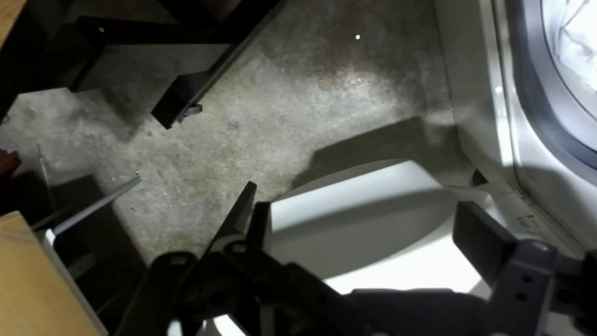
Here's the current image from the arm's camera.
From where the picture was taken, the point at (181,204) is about 1355 mm away.
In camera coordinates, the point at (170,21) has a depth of 1100 mm.
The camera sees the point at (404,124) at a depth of 1096 mm.
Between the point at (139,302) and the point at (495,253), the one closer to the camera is the point at (139,302).
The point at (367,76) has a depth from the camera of 1065 mm.
